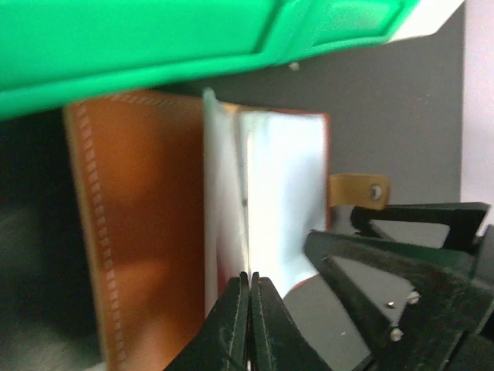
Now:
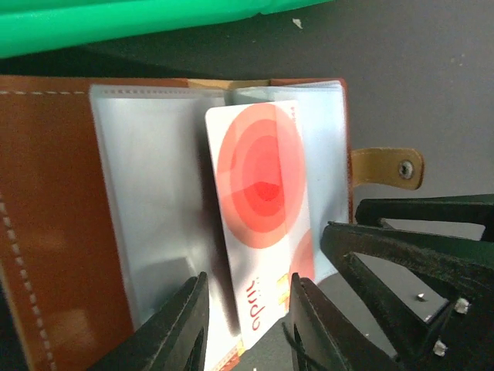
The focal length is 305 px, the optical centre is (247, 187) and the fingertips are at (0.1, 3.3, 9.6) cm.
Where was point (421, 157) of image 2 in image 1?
[388, 182]
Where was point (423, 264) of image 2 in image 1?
[385, 264]
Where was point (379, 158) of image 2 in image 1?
[353, 182]
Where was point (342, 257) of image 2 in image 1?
[322, 260]
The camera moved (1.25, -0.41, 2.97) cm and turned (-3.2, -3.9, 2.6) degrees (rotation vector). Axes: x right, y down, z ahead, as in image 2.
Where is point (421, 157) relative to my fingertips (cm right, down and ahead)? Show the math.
Same point in image 1: (388, 182)
Lens distortion: small
Without the rotation = (388, 182) rotated by (3.2, 3.9, -2.6) degrees = (414, 157)
Disparity in x = 414 - 421 = -7 px, too small to triangulate
Estimated depth ~ 14.1 cm
Right of the camera = (x - centre x) * depth / focal length = (421 - 247) * 14.1 / 305 = 8.0 cm
Down from the camera = (y - centre y) * depth / focal length = (157 - 187) * 14.1 / 305 = -1.4 cm
From the fingertips = (right, down, depth) - fingertips = (8.0, -1.4, 14.1) - (0.1, 3.3, 9.6) = (7.9, -4.7, 4.5) cm
Is that point where the fingertips would close? no
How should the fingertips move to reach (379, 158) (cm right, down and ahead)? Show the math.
Same point in image 1: (353, 182)
Lens distortion: small
Without the rotation = (353, 182) rotated by (3.2, 3.9, -2.6) degrees = (376, 159)
Disparity in x = 376 - 379 = -3 px, too small to triangulate
Estimated depth ~ 15.9 cm
Right of the camera = (x - centre x) * depth / focal length = (379 - 247) * 15.9 / 305 = 6.9 cm
Down from the camera = (y - centre y) * depth / focal length = (158 - 187) * 15.9 / 305 = -1.5 cm
From the fingertips = (right, down, depth) - fingertips = (6.9, -1.5, 15.9) - (0.1, 3.3, 9.6) = (6.8, -4.8, 6.3) cm
Is that point where the fingertips would close? no
